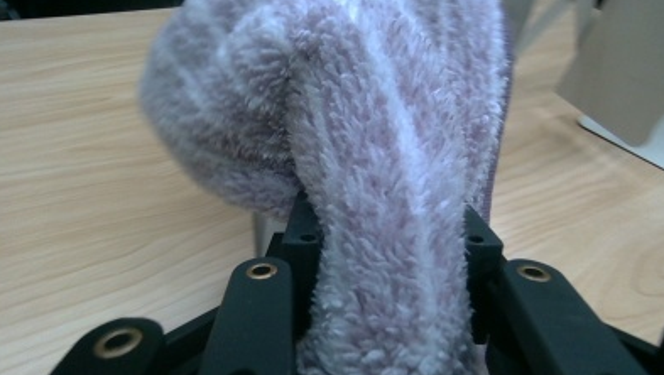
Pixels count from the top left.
Q1. Measure how much further back the pale rack panel at pixel (641, 66) is relative to the sock at pixel (362, 124). Roughly is fine.
A1. 153 millimetres

Q2. depth from camera for the surface at (399, 286)
Roughly is fine.
A2. 68 millimetres

Q3. What's the depth of the surface at (353, 335) in this frame? Roughly is fine.
A3. 67 millimetres

Q4. Is the surface at (83, 65) in front of the surface at (658, 46), as seen from the camera? (Y/N)
A4. N

Q5. How much farther from the viewer is the surface at (88, 176) than the surface at (335, 56)? Roughly is fine.
A5. 136 millimetres

Q6. Depth estimate for the surface at (250, 301), please. Roughly is fine.
A6. 63 millimetres

Q7. The pale rack panel at pixel (641, 66) to the sock at pixel (362, 124), how far? Roughly is fine.
A7. 254 millimetres

